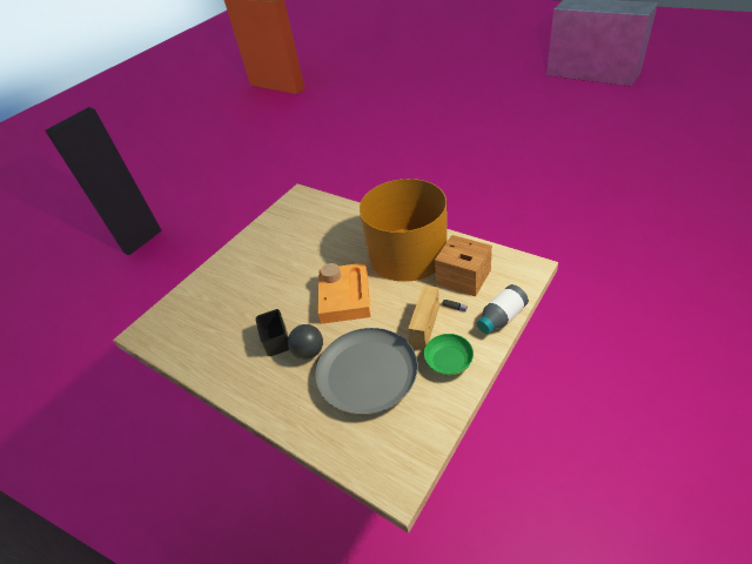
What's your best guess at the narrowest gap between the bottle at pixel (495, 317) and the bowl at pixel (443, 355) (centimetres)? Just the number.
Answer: 4
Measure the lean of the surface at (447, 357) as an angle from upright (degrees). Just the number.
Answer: 90
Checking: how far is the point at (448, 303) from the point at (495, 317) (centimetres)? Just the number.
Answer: 11
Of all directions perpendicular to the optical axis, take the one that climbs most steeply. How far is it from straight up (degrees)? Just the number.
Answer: 45
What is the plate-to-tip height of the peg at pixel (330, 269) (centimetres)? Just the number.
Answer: 2
